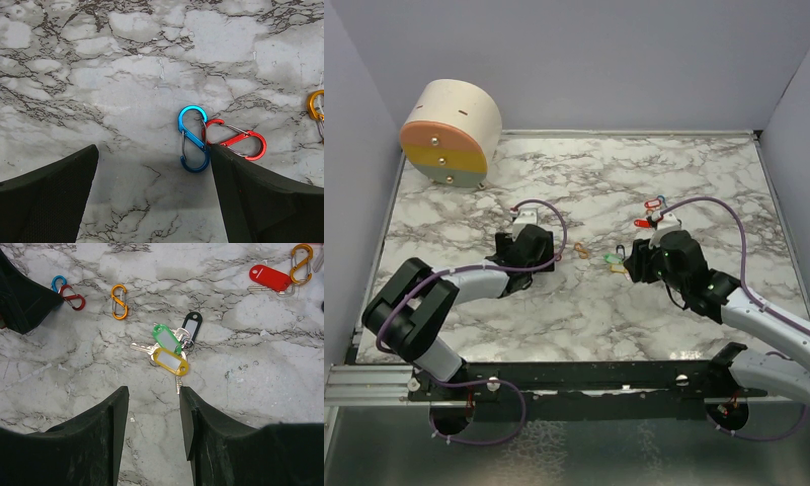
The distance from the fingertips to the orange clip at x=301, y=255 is 24.4 cm.
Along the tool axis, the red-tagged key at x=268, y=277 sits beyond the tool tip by 15.0 cm.
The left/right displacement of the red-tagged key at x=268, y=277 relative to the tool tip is 13.7 cm to the right.
